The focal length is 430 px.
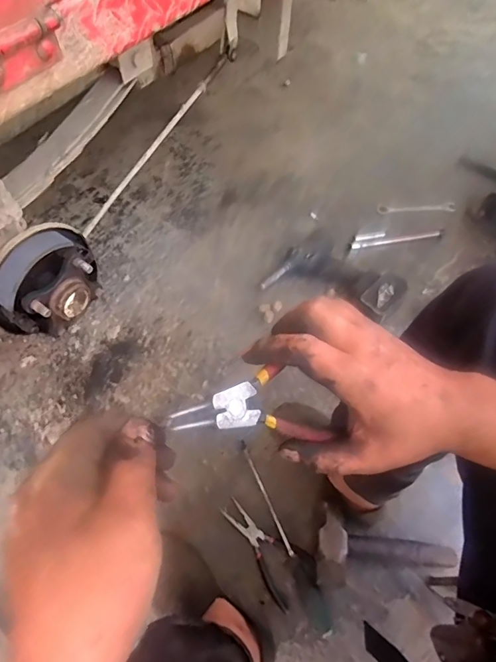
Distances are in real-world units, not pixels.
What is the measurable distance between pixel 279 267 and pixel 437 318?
0.601 meters

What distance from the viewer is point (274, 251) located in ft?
3.431

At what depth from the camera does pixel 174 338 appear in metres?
0.912

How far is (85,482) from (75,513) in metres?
0.018

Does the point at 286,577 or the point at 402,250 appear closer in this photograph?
the point at 286,577

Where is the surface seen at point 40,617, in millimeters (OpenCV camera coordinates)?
(-88, 121, 183)

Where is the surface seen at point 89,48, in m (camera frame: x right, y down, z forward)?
(-0.146, -0.259, 0.397)

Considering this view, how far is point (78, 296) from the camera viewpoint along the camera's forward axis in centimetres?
61.3

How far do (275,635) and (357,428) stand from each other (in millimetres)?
535

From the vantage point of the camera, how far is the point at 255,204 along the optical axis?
1.122m

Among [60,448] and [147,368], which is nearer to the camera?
[60,448]

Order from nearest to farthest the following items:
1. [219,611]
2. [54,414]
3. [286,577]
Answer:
[219,611] < [286,577] < [54,414]

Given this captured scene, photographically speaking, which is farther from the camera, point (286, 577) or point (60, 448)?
point (286, 577)

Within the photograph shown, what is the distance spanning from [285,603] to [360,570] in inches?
5.30

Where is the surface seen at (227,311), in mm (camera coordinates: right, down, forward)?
(-47, -44, 967)

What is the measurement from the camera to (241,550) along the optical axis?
0.716m

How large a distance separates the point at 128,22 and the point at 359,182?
1.148 metres

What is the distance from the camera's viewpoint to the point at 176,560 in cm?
64.5

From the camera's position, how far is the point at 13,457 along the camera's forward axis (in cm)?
77.3

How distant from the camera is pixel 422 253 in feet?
3.343

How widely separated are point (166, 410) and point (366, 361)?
604 mm

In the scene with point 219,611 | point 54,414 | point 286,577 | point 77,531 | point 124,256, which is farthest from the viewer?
point 124,256

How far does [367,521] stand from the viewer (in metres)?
0.746
